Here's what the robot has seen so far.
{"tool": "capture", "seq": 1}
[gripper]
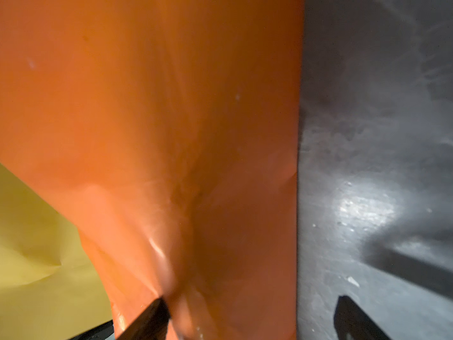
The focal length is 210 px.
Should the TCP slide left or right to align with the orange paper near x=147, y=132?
left

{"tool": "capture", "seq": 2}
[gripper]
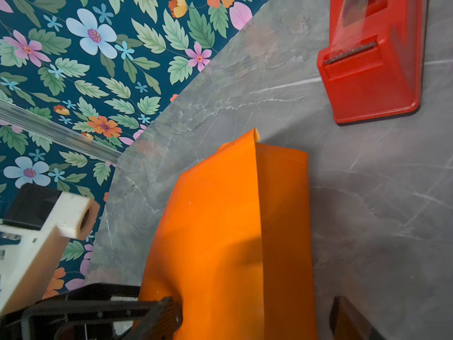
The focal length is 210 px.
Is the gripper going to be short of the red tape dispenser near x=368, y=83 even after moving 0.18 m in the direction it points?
no

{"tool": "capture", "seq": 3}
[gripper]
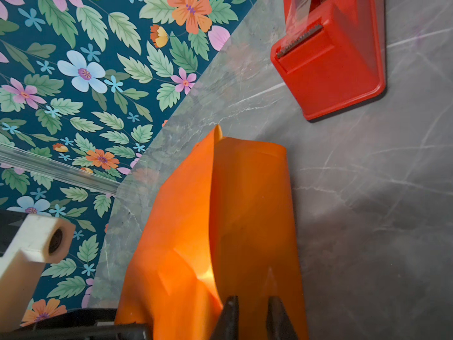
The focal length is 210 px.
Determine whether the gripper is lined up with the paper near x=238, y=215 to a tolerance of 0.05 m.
yes

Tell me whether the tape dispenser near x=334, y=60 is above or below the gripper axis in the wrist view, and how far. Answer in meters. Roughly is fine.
0.09 up

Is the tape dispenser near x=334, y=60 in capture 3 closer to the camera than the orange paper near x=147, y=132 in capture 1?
no

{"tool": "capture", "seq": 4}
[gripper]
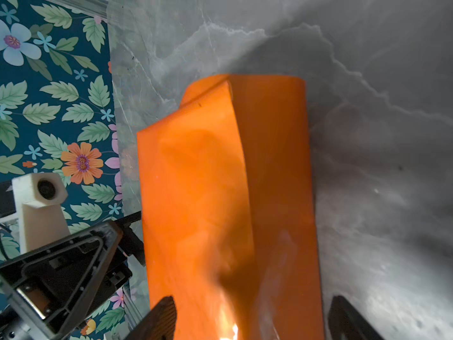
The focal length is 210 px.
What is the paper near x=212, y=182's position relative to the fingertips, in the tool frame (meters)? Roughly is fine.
0.02 left, 0.04 up and 0.03 forward

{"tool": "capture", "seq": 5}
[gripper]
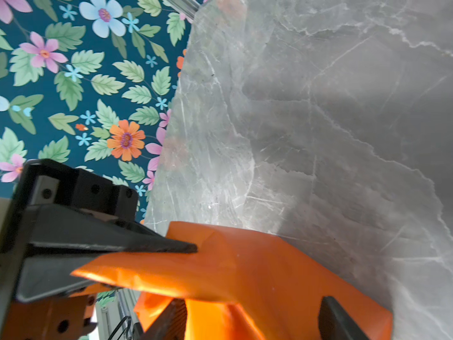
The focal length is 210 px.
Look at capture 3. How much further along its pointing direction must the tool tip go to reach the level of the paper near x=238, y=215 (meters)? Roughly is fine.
0.04

